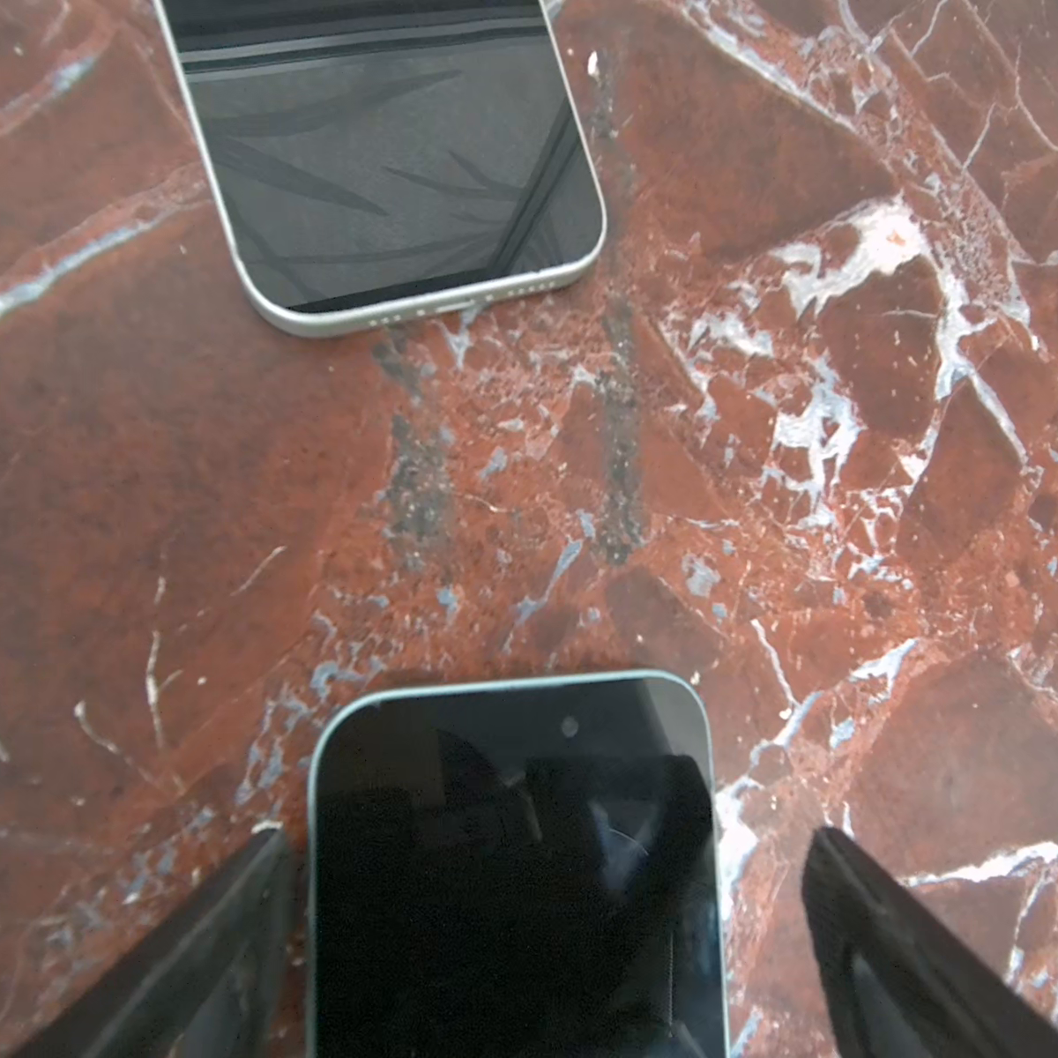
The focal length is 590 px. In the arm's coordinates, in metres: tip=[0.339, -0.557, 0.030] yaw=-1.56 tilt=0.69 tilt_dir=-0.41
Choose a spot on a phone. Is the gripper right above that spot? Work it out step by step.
Phone: at (516, 869)
Spot straight below the gripper: (524, 848)
Error right in the image ≈ -0.001 m
Error up in the image ≈ -0.003 m
Image right, in the arm's axes = (cos(yaw), sin(yaw)) = (cos(-1.56), sin(-1.56)) = (0.011, -1.000)
Image up, in the arm's axes = (-sin(yaw), cos(yaw)) = (1.000, 0.011)
Move = error right × image right + error up × image up = -0.001 × (0.011, -1.000) + (-0.003) × (1.000, 0.011) = (-0.003, 0.001) m
Target = tip + move = (0.339, -0.557) + (-0.003, 0.001) = (0.336, -0.556) m
Length of the move = √((-0.003)² + 0.001²) = 0.003 m
Lined up (within 0.02 m)? 0.003 < 0.02, so yes
